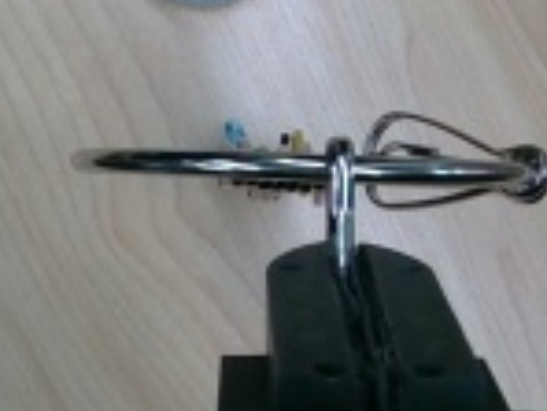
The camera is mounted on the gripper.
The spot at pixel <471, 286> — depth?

12.5 in from the camera.

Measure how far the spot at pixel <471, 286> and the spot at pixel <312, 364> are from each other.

About 9.7 in apart.

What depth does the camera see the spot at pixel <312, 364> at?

I'd say 3.2 in.

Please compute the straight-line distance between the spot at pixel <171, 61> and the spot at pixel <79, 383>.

5.0 in or so.

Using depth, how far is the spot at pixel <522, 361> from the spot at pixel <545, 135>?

About 3.5 in.

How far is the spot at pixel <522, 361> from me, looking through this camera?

Around 12.5 in.

